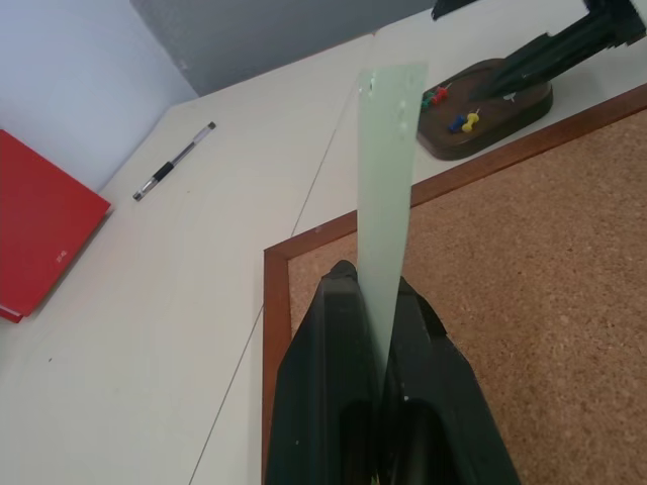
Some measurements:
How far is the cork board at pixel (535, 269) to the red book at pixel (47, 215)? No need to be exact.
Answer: 50cm
